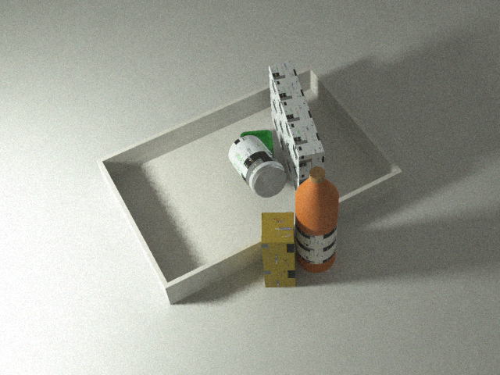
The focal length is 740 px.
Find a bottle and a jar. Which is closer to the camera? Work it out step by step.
Bottle: pixel (316, 222), depth ≈ 146.5 cm
Jar: pixel (257, 166), depth ≈ 163.8 cm
Compare the depths: 146.5 < 163.8
Closer: bottle
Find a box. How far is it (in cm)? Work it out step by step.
Location: (278, 249)
Endpoints: (262, 250), (294, 249)
Apparent span = √((294 − 262)² + (250 − 249)²) = 32 px
Real span ≈ 6.5 cm
Distance = focal length × real span / apparent span = 740 × 6.5 / 32 = 150.3 cm
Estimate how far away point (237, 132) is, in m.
1.880
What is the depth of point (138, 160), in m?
1.823
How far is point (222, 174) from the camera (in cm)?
180.4
